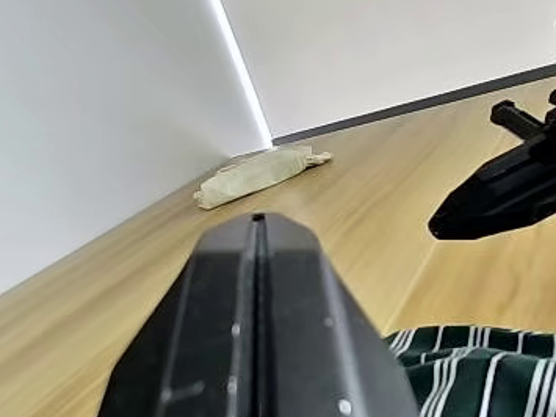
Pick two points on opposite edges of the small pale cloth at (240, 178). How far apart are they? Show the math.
Actual span ≈ 20.5 cm
Edges: (195, 196), (312, 151)
Apparent span = √((312 − 195)² + (196 − 151)²) = 125 px
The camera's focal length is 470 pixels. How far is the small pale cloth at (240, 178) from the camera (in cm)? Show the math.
Depth = focal length × actual span ÷ apparent span = 470 × 20.5 ÷ 125 = 77.1 cm
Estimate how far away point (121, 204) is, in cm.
84.1
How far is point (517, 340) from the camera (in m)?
0.255
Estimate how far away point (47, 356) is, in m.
0.453
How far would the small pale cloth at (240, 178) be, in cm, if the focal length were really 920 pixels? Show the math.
Depth = focal length × actual span ÷ apparent span = 920 × 20.5 ÷ 125 = 150.9 cm
